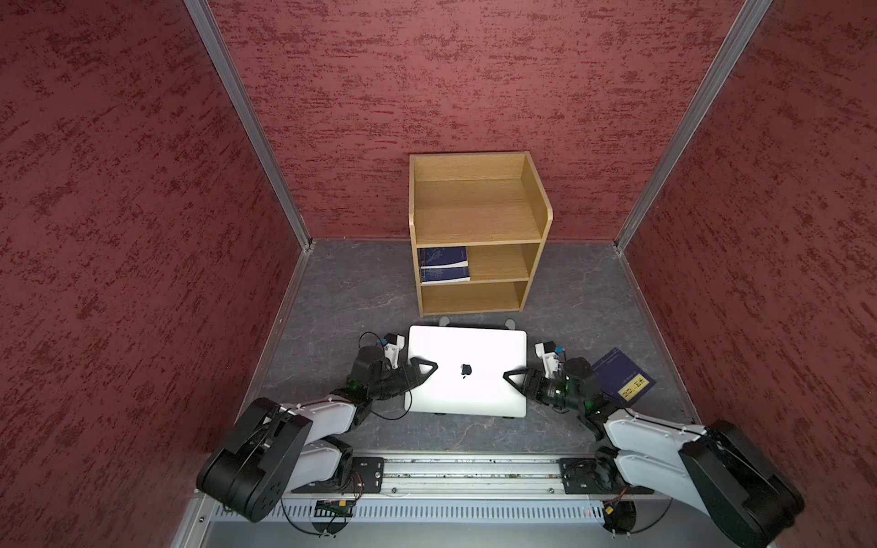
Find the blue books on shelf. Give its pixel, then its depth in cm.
(437, 266), 90.4 cm
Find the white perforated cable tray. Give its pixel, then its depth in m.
(361, 510), 0.719 m
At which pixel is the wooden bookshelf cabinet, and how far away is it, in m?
(479, 221), 0.830 m
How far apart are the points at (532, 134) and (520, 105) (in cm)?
9.5
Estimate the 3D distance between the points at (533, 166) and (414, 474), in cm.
80.1
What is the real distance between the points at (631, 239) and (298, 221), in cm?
121.0
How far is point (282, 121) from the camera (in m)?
0.922
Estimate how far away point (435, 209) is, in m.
0.854
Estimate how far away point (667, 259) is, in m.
1.029
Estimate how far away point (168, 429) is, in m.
0.666
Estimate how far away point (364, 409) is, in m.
0.675
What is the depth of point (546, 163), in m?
1.018
